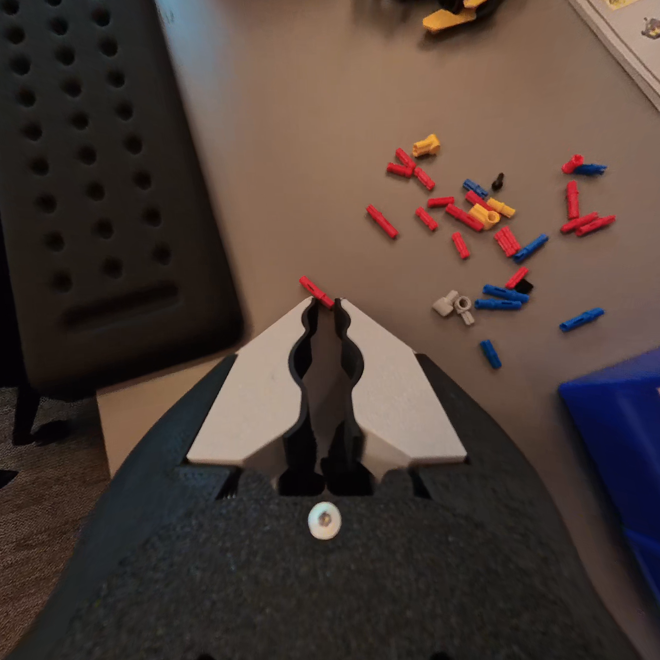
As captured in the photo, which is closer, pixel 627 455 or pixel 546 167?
pixel 627 455

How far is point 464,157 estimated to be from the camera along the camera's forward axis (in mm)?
175

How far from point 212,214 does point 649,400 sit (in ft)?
0.682

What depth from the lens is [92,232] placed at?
0.449 feet

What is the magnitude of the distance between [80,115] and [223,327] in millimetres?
140

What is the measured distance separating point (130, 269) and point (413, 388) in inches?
5.54

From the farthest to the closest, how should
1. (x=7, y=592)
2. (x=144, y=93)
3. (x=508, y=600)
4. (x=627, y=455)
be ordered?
(x=7, y=592) > (x=144, y=93) > (x=627, y=455) > (x=508, y=600)

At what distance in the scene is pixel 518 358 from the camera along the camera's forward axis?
0.153 meters

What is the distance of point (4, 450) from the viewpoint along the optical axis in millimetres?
758

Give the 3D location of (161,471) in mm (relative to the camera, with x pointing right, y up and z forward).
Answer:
(-37, -31, 61)

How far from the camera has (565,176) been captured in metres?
0.174

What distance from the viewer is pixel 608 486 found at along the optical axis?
0.117 meters

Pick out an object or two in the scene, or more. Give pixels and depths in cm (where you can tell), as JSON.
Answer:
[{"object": "black perforated chair", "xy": [89, 178], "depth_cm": 14.2}, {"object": "red pin", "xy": [316, 291]}]

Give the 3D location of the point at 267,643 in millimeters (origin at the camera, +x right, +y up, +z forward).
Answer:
(-8, -42, 37)

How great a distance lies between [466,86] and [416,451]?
0.236 meters

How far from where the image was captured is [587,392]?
0.365 ft

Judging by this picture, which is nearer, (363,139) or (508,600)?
(508,600)

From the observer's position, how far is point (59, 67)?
15.2cm
